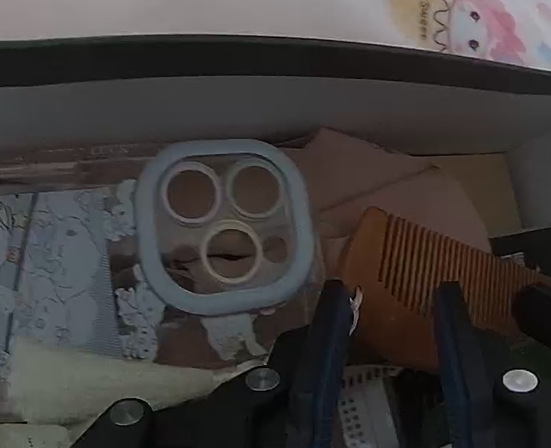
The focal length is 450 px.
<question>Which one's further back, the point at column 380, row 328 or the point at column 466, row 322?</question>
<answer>The point at column 380, row 328</answer>
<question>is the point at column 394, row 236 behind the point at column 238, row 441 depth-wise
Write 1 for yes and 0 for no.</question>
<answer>1</answer>
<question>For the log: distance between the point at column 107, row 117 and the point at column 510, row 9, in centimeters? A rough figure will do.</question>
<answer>27 centimeters</answer>
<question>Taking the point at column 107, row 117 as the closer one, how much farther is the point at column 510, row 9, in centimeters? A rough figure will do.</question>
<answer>14 centimeters</answer>
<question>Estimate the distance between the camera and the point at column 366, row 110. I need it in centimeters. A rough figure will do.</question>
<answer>13 centimeters</answer>
